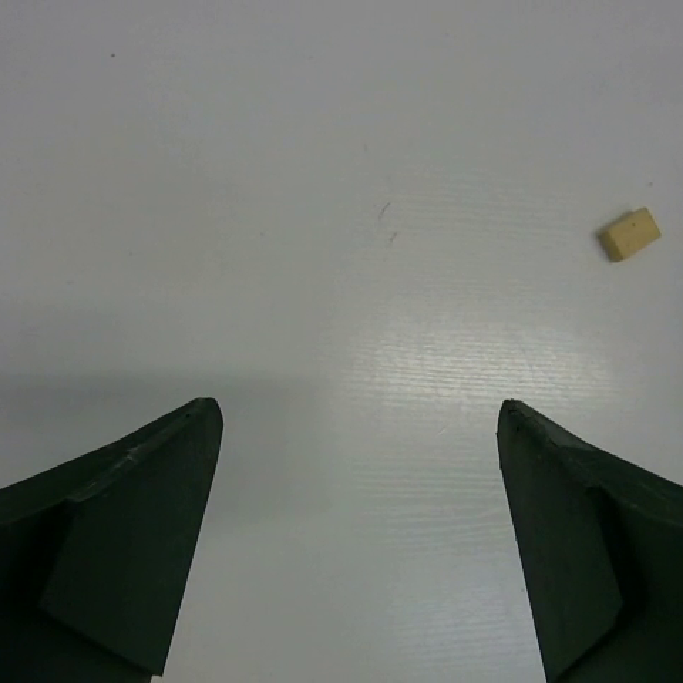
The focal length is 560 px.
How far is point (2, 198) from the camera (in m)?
0.293
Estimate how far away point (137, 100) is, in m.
0.307
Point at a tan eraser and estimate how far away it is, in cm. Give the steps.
Location: (635, 231)
Endpoints: (605, 249), (654, 219)
Span in pixels = √((654 - 605)² + (249 - 219)²) = 57 px
Real span ≈ 3.6 cm
Distance = focal length · real span / span in pixels = 560 · 3.6 / 57 = 35.4 cm
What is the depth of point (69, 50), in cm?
30.2
